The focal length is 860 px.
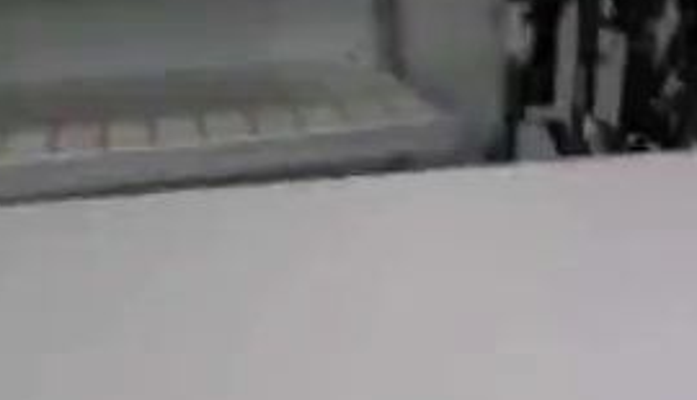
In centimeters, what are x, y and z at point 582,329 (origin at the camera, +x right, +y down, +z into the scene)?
(11.6, 6.4, 41.6)

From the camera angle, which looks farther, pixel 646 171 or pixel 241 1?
pixel 241 1

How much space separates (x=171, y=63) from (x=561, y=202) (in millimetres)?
883

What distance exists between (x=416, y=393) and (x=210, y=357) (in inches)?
4.06

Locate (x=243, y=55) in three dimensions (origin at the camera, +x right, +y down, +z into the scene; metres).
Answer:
(-0.162, -0.223, 1.352)

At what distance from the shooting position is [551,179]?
63.3 cm

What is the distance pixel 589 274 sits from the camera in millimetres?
474

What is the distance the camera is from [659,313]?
16.79 inches

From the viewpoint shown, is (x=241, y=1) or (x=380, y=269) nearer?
(x=380, y=269)

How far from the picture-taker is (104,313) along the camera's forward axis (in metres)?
0.455

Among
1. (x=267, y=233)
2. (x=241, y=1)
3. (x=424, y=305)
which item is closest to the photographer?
(x=424, y=305)

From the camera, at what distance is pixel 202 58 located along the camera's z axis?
1.342 meters

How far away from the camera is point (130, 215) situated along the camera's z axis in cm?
59.4

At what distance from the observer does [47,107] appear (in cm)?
118.0

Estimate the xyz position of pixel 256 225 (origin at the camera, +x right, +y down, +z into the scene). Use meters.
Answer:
(-0.060, 0.018, 0.564)

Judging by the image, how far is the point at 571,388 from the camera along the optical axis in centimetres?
36.4

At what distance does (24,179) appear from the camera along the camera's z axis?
3.117 feet

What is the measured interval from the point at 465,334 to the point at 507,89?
56.3 cm

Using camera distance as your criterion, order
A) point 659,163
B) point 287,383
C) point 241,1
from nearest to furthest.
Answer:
point 287,383, point 659,163, point 241,1

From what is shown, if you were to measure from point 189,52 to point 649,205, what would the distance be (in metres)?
0.911

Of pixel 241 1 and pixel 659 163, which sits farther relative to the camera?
pixel 241 1

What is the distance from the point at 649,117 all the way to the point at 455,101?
26.0 cm

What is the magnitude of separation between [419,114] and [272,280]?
2.061 feet
